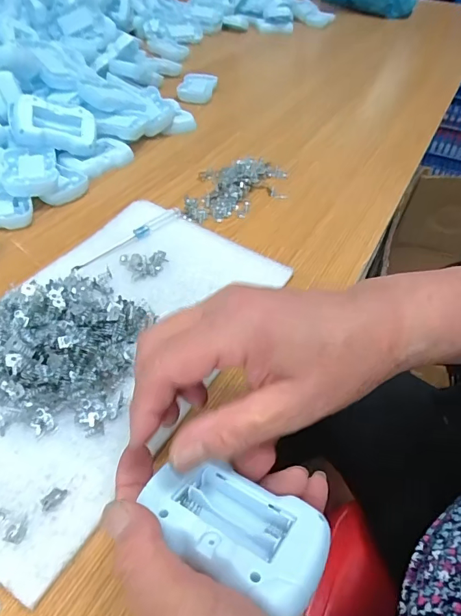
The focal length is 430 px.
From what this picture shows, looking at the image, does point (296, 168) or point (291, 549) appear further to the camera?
point (296, 168)

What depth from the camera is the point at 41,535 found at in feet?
0.745

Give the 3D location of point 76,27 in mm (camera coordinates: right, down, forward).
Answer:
(-250, -455, 710)

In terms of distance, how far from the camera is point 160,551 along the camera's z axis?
0.165 meters

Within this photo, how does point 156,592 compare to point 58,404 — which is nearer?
point 156,592

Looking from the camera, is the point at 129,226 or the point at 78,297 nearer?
the point at 78,297

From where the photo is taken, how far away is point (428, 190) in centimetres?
104.3

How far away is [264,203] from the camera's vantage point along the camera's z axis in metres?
0.498

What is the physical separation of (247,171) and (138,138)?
154 millimetres

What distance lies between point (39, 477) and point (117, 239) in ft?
0.743

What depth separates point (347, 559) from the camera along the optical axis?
0.467 m

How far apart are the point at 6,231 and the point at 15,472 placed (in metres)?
0.261

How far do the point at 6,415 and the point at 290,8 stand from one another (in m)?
1.020

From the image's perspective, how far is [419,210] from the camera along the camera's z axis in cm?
109.9

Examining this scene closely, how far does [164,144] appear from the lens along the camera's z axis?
22.95 inches

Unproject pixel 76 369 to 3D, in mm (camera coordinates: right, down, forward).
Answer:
(-103, 41, 286)

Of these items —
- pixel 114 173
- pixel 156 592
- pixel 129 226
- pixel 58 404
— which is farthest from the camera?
pixel 114 173

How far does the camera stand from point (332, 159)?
22.94 inches

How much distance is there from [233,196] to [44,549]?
0.378 meters

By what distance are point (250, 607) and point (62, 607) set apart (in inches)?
4.47

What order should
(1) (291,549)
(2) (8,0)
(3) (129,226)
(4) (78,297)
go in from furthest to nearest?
(2) (8,0) > (3) (129,226) > (4) (78,297) > (1) (291,549)

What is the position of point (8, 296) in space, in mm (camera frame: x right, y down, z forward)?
(-177, -9, 341)

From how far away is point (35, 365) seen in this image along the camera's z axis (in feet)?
0.911
